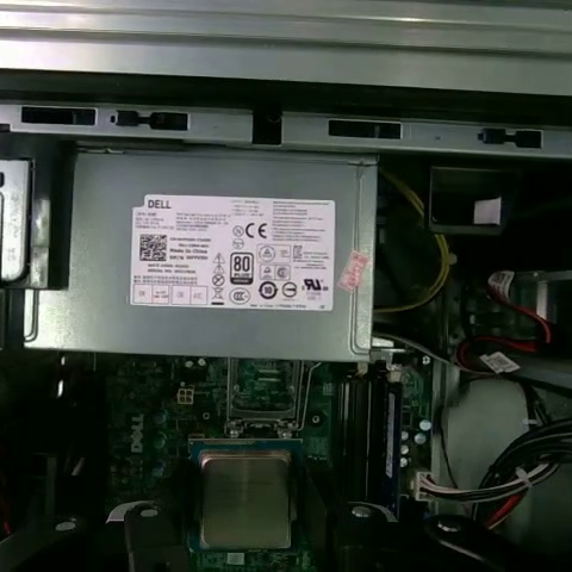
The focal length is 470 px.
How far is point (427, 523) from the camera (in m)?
0.106
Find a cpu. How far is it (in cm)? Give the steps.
Pixel: (244, 498)
Endpoints: (245, 453), (245, 549)
Size in the image = 549 - 453 = 96 px
True size ≈ 3.1 cm
Distance from the camera = focal length · true size / size in the image = 470 · 3.1 / 96 = 15.2 cm
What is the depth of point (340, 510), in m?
0.114
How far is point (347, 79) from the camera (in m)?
0.343
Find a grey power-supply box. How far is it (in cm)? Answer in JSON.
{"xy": [219, 261], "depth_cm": 18.0}
